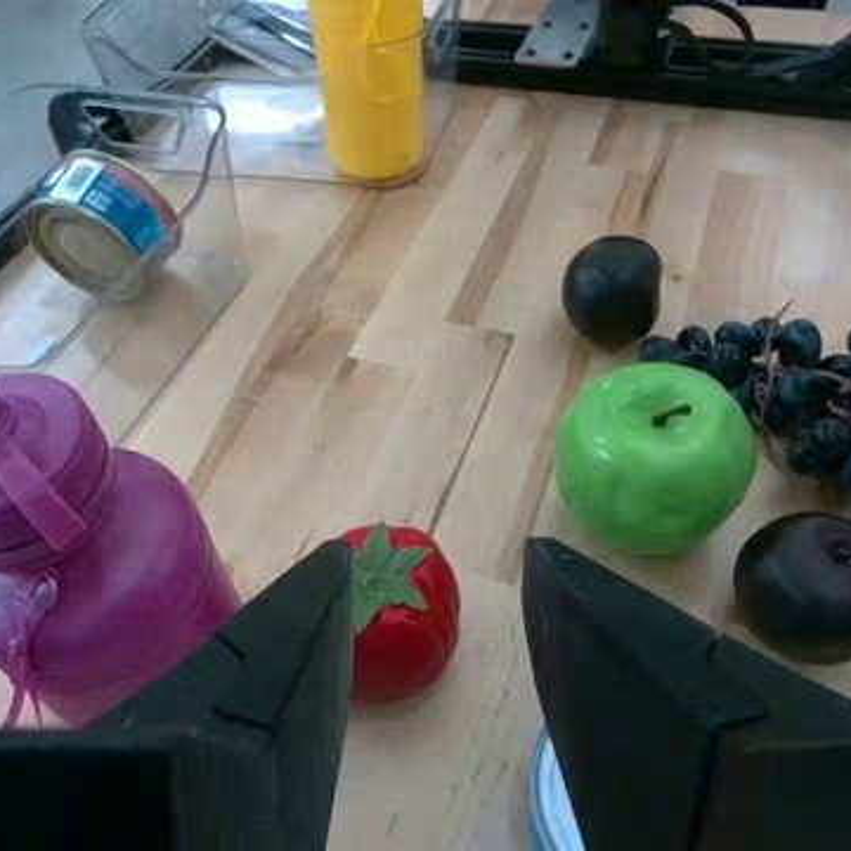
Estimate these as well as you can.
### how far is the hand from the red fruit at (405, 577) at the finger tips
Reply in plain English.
Distance from the claw tips to the red fruit at (405, 577) is estimated at 175 millimetres.

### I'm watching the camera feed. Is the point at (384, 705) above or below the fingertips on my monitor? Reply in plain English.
In the 2D image, the point at (384, 705) is below the fingertips.

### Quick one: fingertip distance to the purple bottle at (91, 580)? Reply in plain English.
The Euclidean distance from the gripper fingertips to the purple bottle at (91, 580) is 123 millimetres.

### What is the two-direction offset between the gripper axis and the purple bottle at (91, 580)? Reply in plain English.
The alignment correction needed for the purple bottle at (91, 580) in the end effector's frame is 83 millimetres left and 48 millimetres down.

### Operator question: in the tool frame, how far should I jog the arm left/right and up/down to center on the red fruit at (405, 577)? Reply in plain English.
The in-plane displacement from the gripper axis to the red fruit at (405, 577) amounts to 1 millimetre right and 91 millimetres down.

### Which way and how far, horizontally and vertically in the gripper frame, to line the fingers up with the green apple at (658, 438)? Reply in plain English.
The sideways and vertical offset from the gripper's axis to the green apple at (658, 438) is 101 millimetres right and 49 millimetres down.

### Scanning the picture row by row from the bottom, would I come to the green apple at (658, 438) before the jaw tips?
No.

